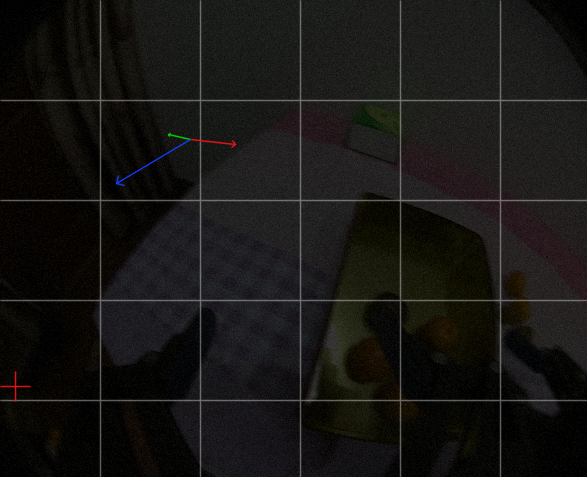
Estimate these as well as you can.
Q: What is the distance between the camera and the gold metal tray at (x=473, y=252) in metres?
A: 0.223 m
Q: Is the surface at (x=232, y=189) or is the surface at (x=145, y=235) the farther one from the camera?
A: the surface at (x=145, y=235)
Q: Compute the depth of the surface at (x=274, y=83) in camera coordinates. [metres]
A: 0.448 m
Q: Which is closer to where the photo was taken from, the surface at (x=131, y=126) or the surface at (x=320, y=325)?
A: the surface at (x=320, y=325)
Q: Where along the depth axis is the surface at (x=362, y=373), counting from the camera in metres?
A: 0.155 m
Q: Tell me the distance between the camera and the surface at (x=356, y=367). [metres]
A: 0.161 m
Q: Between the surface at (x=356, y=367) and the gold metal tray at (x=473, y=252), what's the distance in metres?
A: 0.211 m
